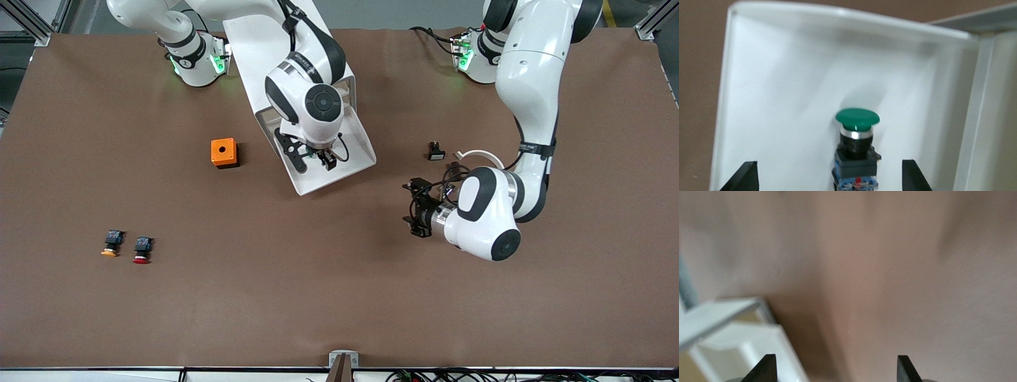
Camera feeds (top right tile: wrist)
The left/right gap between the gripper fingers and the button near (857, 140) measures 0.021 m to the right.
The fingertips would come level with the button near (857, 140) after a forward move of 0.052 m.
